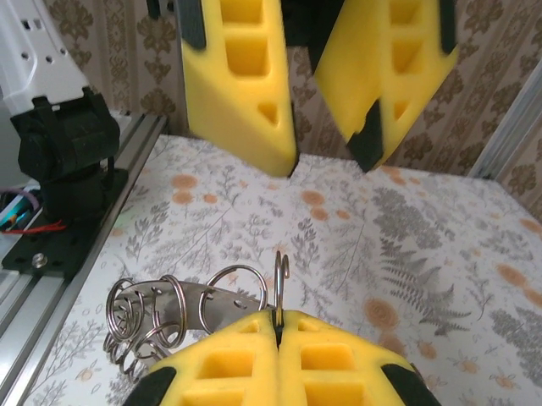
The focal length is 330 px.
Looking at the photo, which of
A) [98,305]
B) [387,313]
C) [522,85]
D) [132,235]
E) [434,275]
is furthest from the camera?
[522,85]

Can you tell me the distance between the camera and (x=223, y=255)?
402 mm

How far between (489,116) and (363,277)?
53.9 centimetres

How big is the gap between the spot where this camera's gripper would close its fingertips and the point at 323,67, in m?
0.098

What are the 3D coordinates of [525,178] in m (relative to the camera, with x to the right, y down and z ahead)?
(0.530, -0.052, 0.687)

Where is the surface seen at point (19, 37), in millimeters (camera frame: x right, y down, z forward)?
(-218, -142, 281)

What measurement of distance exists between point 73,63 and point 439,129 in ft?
2.263

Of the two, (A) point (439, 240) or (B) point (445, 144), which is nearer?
(A) point (439, 240)

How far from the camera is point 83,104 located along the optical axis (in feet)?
1.074

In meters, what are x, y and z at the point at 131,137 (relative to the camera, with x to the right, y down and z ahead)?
(-0.251, -0.116, 0.584)

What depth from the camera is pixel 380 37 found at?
0.090 metres

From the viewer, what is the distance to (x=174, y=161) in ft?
1.798

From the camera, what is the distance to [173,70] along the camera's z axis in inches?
24.32

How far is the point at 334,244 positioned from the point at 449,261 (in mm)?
168

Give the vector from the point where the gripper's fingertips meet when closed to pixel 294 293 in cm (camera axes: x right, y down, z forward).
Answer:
(2.2, 6.7, 28.2)

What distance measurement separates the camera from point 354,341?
7.2cm

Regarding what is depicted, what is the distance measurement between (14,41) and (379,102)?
13.10 inches

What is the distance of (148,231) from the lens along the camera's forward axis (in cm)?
41.0

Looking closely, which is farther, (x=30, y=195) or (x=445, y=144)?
(x=445, y=144)

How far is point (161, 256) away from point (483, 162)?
0.743 meters

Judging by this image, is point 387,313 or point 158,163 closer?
point 387,313

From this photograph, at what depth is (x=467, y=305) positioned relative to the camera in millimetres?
405

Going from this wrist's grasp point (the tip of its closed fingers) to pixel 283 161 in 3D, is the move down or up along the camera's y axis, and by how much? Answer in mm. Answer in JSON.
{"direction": "up", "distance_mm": 46}

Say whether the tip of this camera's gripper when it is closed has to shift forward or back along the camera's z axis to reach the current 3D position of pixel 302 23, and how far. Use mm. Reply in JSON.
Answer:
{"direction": "forward", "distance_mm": 43}

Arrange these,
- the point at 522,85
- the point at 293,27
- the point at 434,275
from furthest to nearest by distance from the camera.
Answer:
1. the point at 522,85
2. the point at 434,275
3. the point at 293,27

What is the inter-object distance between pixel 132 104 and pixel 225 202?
33.2 cm

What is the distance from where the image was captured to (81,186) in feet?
1.191
